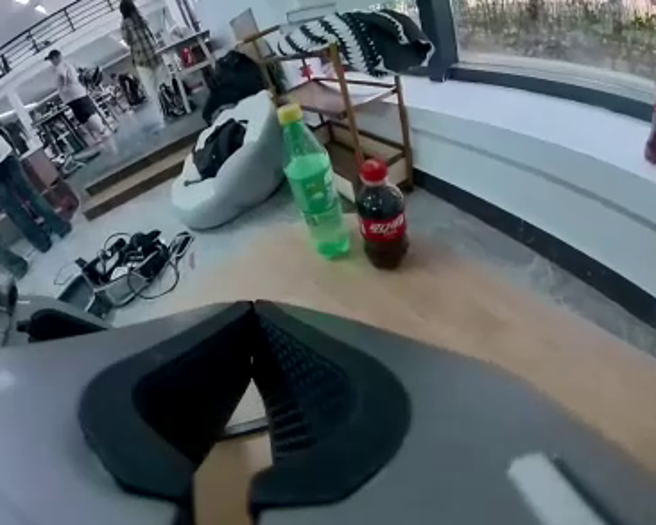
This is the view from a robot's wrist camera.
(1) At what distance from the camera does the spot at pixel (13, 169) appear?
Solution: Approximately 47.2 inches.
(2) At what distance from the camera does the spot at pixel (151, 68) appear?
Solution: Approximately 86.4 inches.
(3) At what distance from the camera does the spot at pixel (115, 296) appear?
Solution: Approximately 39.8 inches.
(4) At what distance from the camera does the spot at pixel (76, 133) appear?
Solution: Approximately 108.8 inches.
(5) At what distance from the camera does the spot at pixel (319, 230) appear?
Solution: Approximately 15.7 inches.
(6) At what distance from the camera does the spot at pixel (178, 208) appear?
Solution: Approximately 51.6 inches.
